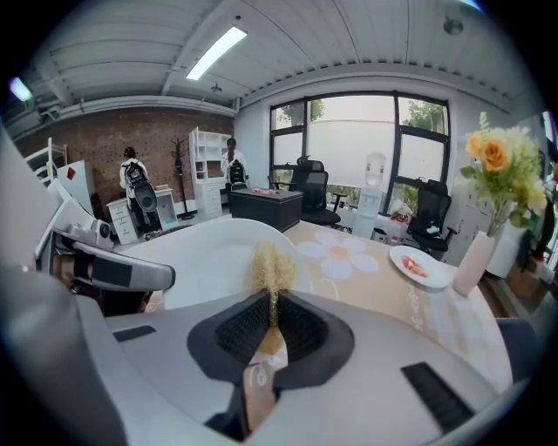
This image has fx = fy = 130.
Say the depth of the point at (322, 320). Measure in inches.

2.3

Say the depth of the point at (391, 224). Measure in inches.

62.0

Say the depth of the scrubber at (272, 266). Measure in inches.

4.1

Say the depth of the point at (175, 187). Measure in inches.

94.3

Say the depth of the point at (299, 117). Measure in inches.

90.2

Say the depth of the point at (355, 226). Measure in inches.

70.1

